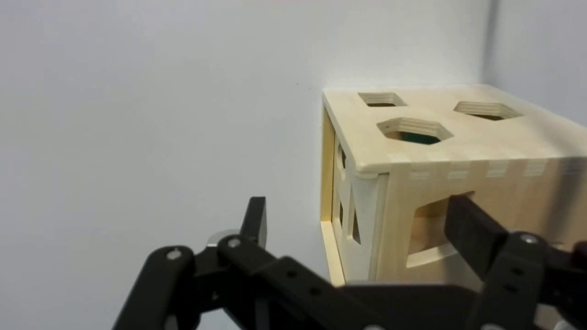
Input: Can you tell how far the toy box at column 459, row 137 is from the camera in millimeters?
Output: 182 millimeters
Input: What's the distance to the surface at column 422, row 270 from the camera position in millimeters?
Output: 190 millimeters
Input: Tell me the depth offset from the surface at column 396, row 136 to the surface at column 393, row 97. Report lengths in millimeters.
Output: 52 millimeters
Input: The surface at column 283, row 230 and the surface at column 465, row 106: which is further from the camera?
Output: The surface at column 283, row 230
Input: The surface at column 489, row 293 — depth in millimeters?
Output: 82 millimeters
Input: Would you say the surface at column 412, row 301 lies more than 66 millimeters from where the camera is? (Y/N)
Output: Y
